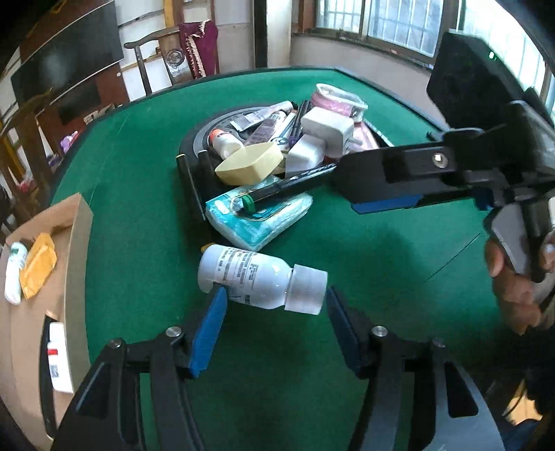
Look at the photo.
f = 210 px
nearer the camera, the spot at pixel [361, 69] or the spot at pixel [324, 384] ... spot at pixel [324, 384]
distance camera to the spot at pixel [412, 133] (centimetres) ... 31
viewer distance to the spot at pixel [190, 211] (centimetres) ... 19
depth to the spot at pixel [202, 64] (centimetres) ... 82
the spot at pixel [162, 173] range from camera (centimetres) ... 23
